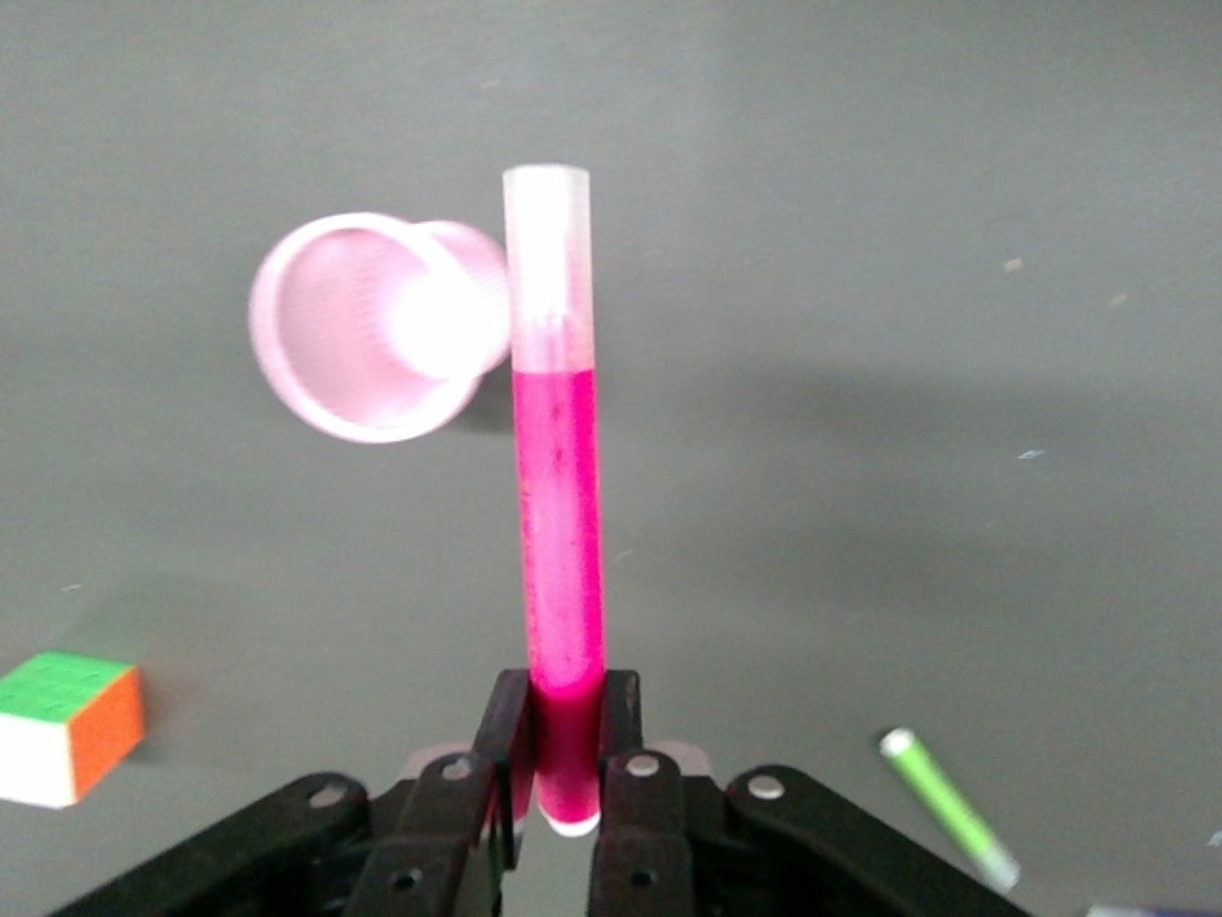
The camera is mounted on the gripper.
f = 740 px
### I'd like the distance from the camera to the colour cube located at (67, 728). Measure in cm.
42.4 cm.

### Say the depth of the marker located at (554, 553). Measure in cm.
14.2 cm.

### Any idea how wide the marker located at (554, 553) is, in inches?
0.6 in.

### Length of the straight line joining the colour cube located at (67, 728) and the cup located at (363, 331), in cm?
29.4 cm.

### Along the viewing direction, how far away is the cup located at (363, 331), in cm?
37.5 cm.

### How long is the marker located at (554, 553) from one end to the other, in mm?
131 mm.

